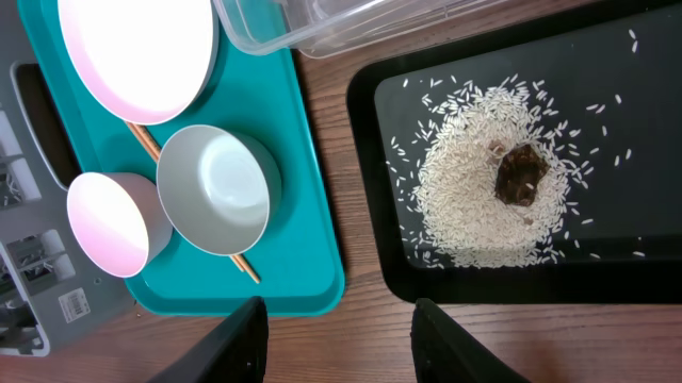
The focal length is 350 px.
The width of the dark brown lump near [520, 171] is 2.8 centimetres.
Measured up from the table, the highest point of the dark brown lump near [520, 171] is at 2.7 centimetres.
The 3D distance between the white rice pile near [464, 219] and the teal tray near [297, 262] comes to 16.8 centimetres.
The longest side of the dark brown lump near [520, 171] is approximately 4.3 centimetres.
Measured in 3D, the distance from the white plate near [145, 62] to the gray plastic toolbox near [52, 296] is 27.7 centimetres.
